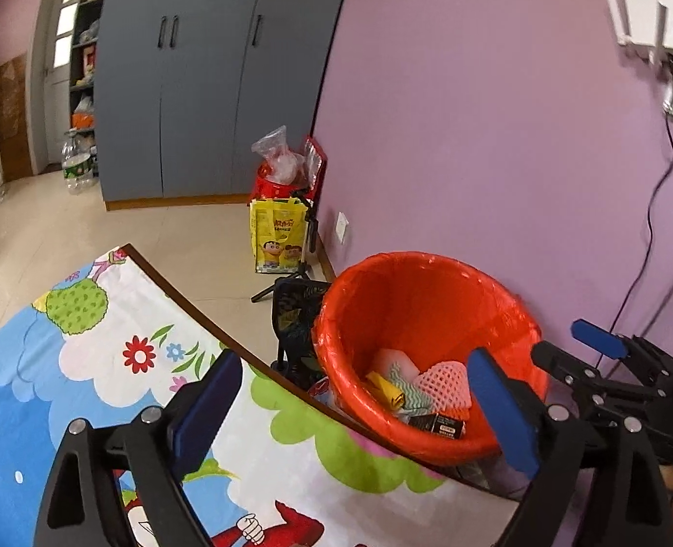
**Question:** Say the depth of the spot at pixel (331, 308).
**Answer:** 29.0 cm.

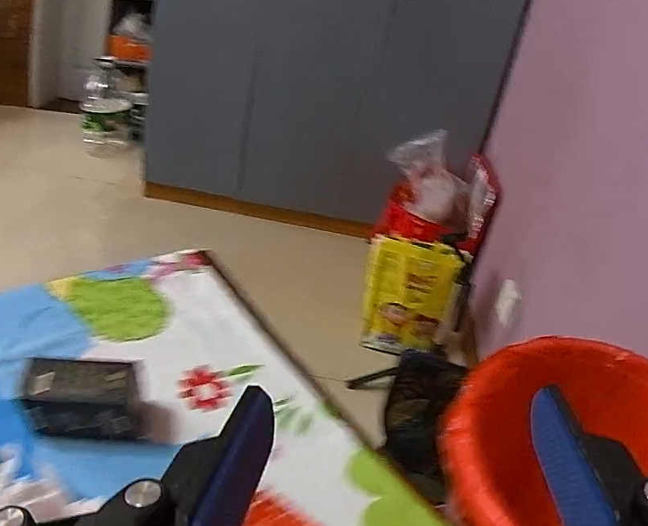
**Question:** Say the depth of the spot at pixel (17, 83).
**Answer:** 257.5 cm.

